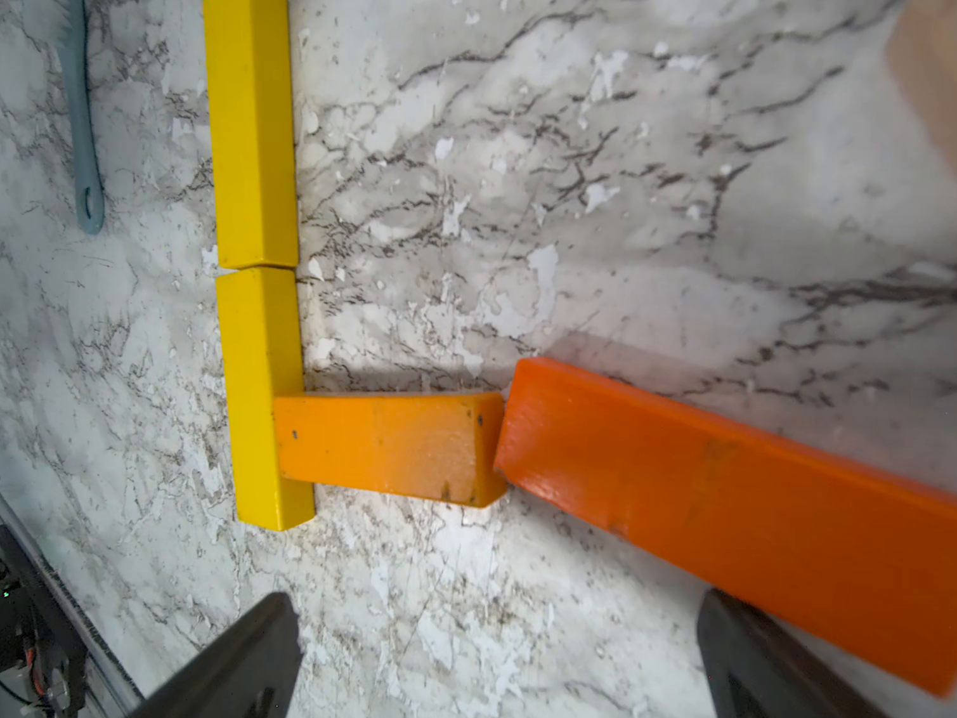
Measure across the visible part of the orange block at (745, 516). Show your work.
True size: about 2.9 cm
Opposite edges: (712, 584), (784, 439)
Apparent size = sqrt((784 - 712)^2 + (584 - 439)^2) = 162 px
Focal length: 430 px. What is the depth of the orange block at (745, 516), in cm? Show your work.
Distance from the camera = focal length * true size / apparent size = 430 * 2.9 / 162 = 7.7 cm
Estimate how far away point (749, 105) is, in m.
0.087
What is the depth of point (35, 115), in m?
0.288
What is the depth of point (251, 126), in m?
0.147
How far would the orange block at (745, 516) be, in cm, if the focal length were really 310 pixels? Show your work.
Distance from the camera = focal length * true size / apparent size = 310 * 2.9 / 162 = 5.5 cm
